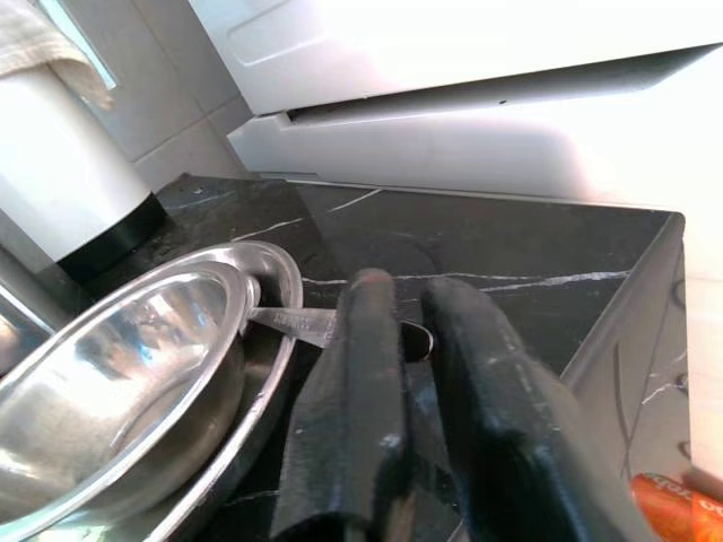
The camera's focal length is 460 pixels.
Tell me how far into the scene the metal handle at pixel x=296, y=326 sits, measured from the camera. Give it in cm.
15.0cm or so.
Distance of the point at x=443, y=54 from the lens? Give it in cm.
Looks like 26.9cm.
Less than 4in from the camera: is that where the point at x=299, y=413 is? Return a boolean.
true
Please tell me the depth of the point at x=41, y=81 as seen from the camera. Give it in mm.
It's roughly 385mm from the lens.
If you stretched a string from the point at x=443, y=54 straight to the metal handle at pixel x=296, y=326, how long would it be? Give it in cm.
About 20.1cm.
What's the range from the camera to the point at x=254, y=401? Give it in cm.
I'd say 15.9cm.
